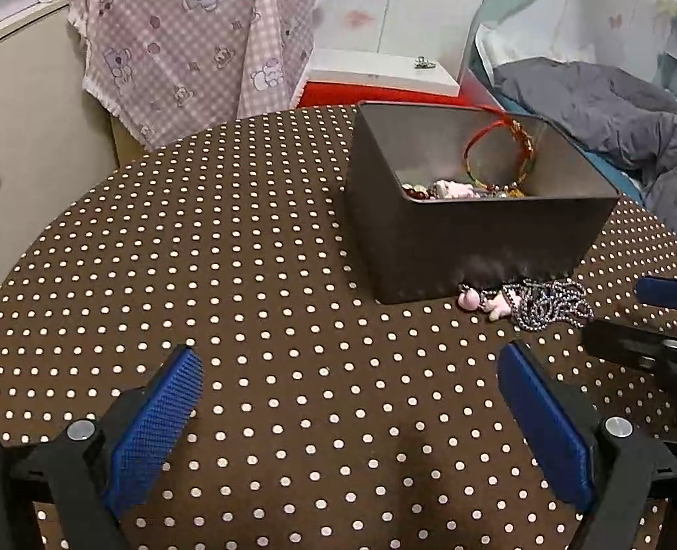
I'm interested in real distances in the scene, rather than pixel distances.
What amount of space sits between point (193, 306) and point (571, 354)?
20.2cm

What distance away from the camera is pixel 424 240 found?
175 mm

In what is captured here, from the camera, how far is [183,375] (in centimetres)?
10.3

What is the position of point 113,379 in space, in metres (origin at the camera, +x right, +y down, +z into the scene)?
(-0.101, 0.049, 0.156)

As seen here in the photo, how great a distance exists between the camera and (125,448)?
0.069 metres

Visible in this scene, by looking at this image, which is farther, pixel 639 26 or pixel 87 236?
pixel 639 26

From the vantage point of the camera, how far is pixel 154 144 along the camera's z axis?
3.020ft

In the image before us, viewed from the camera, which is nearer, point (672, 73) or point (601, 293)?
point (601, 293)

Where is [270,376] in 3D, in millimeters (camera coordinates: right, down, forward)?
(-30, 45, 171)

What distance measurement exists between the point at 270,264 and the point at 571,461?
17.6 centimetres

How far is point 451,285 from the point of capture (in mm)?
204

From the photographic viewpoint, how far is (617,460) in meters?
0.057

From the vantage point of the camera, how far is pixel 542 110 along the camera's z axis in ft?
3.581

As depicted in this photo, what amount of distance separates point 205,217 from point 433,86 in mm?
1296

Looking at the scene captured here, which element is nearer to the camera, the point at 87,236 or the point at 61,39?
the point at 87,236

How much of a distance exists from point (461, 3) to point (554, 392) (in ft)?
5.598

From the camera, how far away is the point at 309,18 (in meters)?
1.147

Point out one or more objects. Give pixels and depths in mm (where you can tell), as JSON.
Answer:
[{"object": "silver ball chain", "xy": [550, 305]}, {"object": "red cord bracelet", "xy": [501, 149]}, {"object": "pink checked cloth", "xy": [199, 26], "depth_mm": 726}, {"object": "white lid", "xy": [380, 79], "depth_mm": 1271}, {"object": "round table", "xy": [283, 485], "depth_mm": 138}, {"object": "dark grey box", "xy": [451, 239], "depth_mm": 177}]
